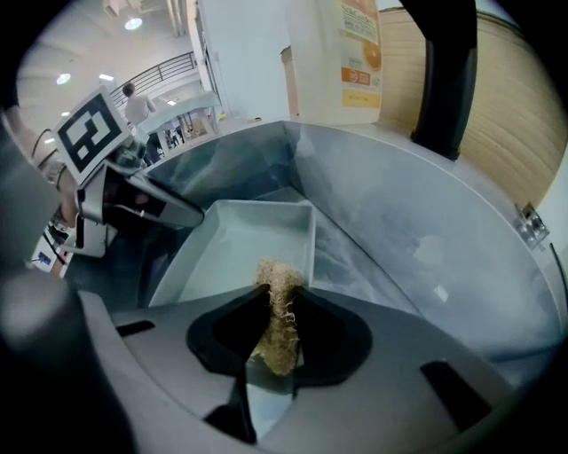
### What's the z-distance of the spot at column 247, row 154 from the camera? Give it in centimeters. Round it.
approximately 21cm

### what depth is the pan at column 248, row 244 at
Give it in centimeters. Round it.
approximately 19cm

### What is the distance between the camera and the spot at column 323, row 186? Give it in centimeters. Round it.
approximately 19cm

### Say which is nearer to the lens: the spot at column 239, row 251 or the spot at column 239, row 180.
the spot at column 239, row 251

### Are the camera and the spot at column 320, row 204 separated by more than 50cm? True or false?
false

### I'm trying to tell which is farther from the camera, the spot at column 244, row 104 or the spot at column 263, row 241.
the spot at column 244, row 104

